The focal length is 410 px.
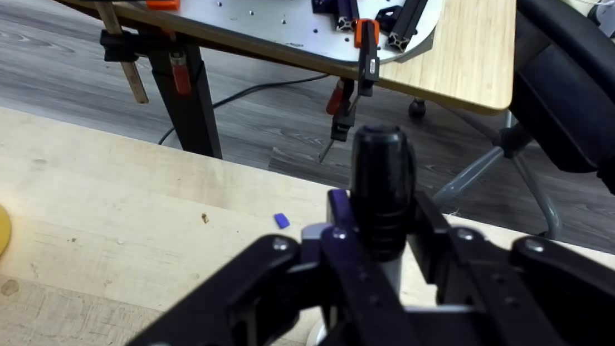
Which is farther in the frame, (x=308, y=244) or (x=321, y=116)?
(x=321, y=116)

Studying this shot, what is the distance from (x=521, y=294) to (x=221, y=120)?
1359 millimetres

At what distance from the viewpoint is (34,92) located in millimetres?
1331

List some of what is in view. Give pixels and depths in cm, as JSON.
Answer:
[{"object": "marker", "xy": [383, 170], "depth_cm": 14.6}]

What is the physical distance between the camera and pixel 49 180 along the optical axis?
34.4cm

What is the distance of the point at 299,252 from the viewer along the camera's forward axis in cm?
12.4

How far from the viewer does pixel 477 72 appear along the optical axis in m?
0.52

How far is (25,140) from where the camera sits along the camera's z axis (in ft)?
1.16

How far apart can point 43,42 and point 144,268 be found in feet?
4.67

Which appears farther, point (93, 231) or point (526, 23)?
point (526, 23)

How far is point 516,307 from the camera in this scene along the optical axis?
0.291 feet

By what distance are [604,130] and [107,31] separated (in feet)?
3.09

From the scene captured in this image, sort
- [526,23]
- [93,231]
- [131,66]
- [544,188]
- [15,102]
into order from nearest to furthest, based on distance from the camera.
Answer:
[93,231]
[131,66]
[526,23]
[15,102]
[544,188]

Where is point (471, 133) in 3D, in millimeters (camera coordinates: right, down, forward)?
(594, -141, 1485)

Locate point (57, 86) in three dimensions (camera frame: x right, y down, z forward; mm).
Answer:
(-825, -287, 1350)

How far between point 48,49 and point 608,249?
2046 millimetres

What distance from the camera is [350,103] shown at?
53.0 centimetres

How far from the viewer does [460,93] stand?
50.7 centimetres
